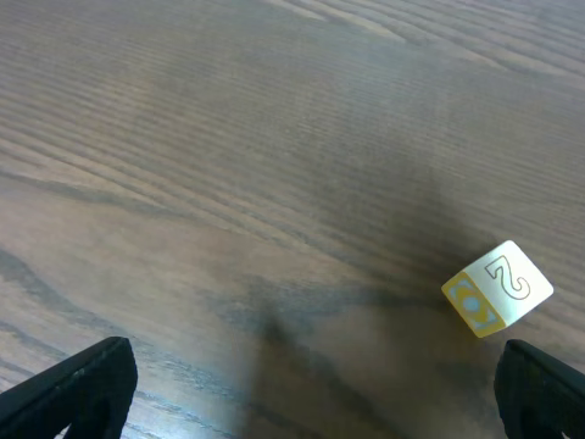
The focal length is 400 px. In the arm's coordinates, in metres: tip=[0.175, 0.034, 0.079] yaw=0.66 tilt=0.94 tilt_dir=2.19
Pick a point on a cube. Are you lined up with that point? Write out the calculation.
Cube: pixel (500, 287)
Going straight down, the gripper lands at: (297, 390)
Offset right in the image ≈ 0.086 m
Offset up in the image ≈ 0.039 m
Image right, in the arm's axes = (cos(yaw), sin(yaw)) = (cos(0.66), sin(0.66)) = (0.790, 0.613)
Image up, in the arm's axes = (-sin(yaw), cos(yaw)) = (-0.613, 0.790)
Move = offset right × image right + offset up × image up = 0.086 × (0.790, 0.613) + 0.039 × (-0.613, 0.790) = (0.044, 0.084) m
Goal = tip + move = (0.175, 0.034) + (0.044, 0.084) = (0.219, 0.118) m
Length of the move = √(0.044² + 0.084²) = 0.095 m
Lined up (within 0.02 m)? 0.095 ≥ 0.02, so no
